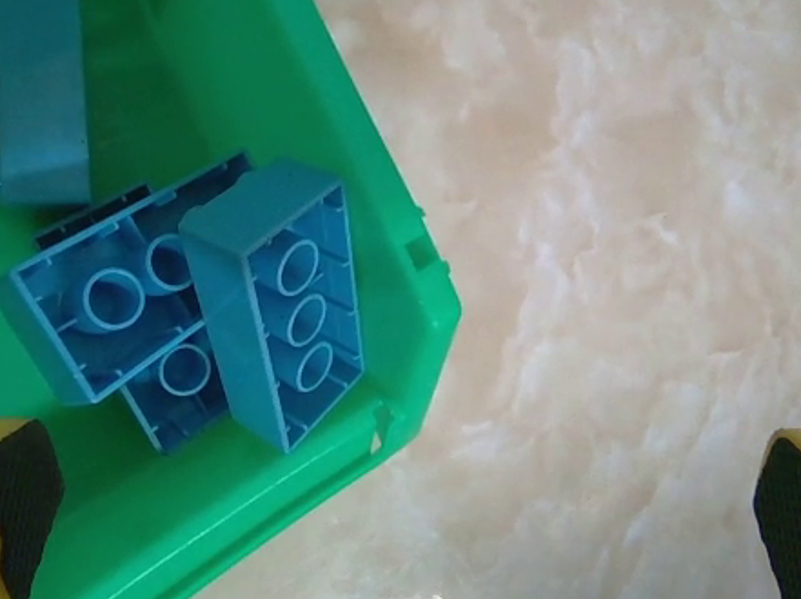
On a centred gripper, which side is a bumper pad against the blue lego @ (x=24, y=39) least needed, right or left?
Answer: Right
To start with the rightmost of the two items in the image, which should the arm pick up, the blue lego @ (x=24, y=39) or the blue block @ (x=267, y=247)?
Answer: The blue block
